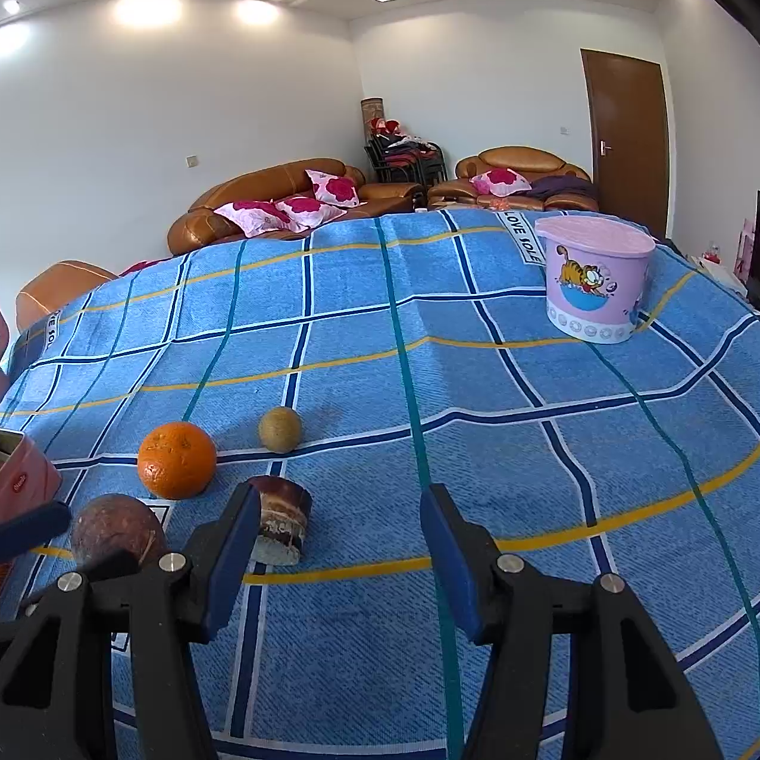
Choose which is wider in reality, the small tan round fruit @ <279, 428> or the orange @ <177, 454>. the orange
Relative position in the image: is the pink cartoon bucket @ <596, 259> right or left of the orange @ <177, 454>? right
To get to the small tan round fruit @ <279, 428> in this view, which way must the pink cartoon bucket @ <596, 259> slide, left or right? left
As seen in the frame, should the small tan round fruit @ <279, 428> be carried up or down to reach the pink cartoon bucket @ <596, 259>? up
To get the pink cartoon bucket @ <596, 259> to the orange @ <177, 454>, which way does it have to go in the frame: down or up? down
